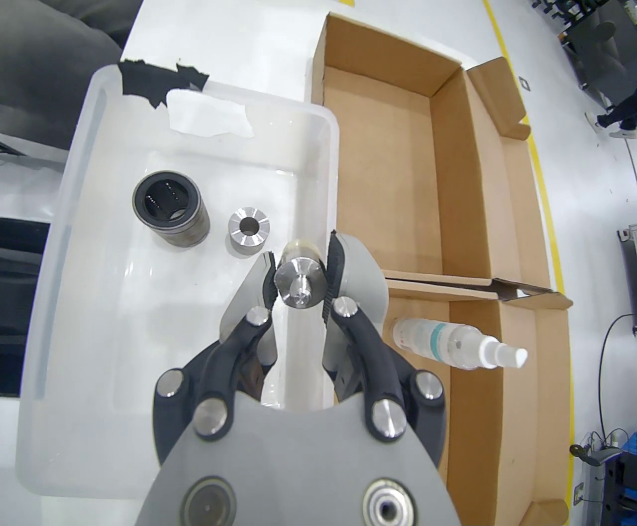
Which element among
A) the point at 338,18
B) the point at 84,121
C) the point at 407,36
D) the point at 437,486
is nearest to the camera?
the point at 437,486

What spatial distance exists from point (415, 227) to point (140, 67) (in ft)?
1.118

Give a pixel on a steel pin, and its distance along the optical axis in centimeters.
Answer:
[298, 289], 10.6 centimeters

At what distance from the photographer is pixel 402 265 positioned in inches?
12.58

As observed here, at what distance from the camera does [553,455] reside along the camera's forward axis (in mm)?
334

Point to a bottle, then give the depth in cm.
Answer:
(448,341), 21.5 cm

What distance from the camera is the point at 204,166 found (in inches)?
10.76

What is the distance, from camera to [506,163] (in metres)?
0.447

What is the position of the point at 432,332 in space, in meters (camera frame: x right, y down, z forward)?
(0.120, 0.080, 0.234)

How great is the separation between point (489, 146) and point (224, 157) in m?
0.395

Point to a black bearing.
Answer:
[171,214]

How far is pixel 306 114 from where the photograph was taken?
0.694ft

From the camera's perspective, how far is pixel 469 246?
0.302m

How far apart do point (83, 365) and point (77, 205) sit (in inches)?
6.24

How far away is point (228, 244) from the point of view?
266 millimetres

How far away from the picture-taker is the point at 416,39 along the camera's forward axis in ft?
1.357

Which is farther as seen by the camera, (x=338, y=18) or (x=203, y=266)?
(x=338, y=18)

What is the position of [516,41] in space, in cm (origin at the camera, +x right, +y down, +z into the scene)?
(179.6, -186.4, 184.7)

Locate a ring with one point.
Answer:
(249, 231)

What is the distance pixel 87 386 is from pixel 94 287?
9.4cm

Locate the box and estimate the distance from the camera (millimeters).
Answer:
[497, 423], 246 millimeters

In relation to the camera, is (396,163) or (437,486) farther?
(396,163)

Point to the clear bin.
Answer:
(60, 239)
